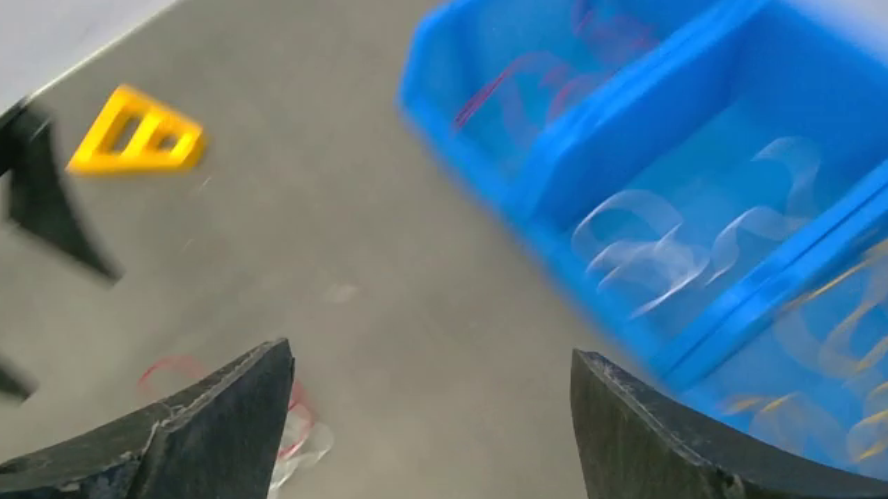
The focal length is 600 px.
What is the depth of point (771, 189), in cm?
47.2
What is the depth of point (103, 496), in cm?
6.7
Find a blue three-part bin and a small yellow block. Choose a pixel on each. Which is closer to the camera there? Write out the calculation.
Blue three-part bin: pixel (746, 191), depth ~ 47.6 cm
Small yellow block: pixel (164, 146), depth ~ 59.7 cm
Comparison: 47.6 < 59.7
Answer: blue three-part bin
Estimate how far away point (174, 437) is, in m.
0.087
